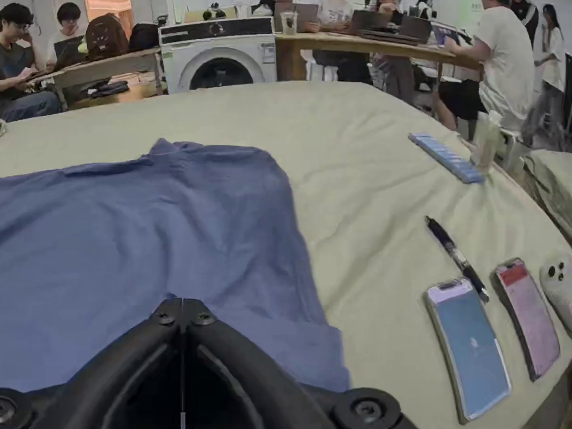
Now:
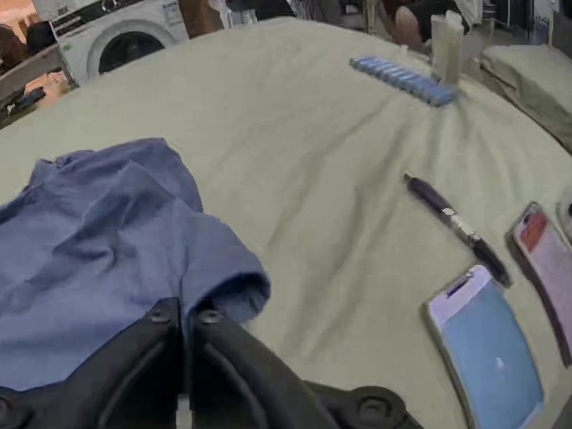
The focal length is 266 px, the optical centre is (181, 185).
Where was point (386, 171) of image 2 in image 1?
[414, 211]
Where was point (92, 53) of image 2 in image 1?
[188, 67]
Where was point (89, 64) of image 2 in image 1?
[182, 76]
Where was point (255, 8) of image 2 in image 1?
[338, 66]
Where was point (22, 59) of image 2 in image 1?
[123, 52]
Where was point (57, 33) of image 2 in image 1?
[162, 40]
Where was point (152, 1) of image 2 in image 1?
[253, 37]
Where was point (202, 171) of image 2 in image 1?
[290, 181]
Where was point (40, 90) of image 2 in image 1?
[124, 84]
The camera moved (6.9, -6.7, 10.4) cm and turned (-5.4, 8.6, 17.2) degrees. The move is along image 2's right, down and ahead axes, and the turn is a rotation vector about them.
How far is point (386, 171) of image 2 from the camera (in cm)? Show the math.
Same point in image 1: (414, 211)
Lens distortion: too large to triangulate
Depth ≈ 21.0 cm
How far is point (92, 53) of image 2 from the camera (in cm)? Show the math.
Same point in image 1: (188, 67)
Lens distortion: too large to triangulate
Depth ≈ 111.5 cm
